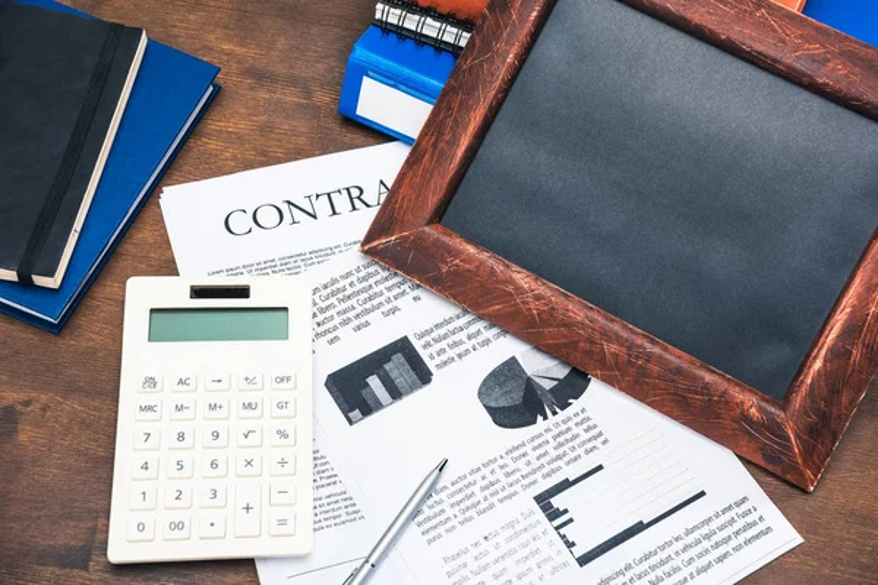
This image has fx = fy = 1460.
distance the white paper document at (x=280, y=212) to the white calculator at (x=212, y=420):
15.4 cm.
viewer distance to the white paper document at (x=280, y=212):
95.9 cm.
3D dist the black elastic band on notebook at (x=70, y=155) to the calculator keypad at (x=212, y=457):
21.7 cm.
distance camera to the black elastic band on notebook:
93.0 cm.
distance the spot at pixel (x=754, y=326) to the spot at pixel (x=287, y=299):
28.9 cm.
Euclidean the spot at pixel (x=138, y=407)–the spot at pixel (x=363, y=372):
14.0 cm.
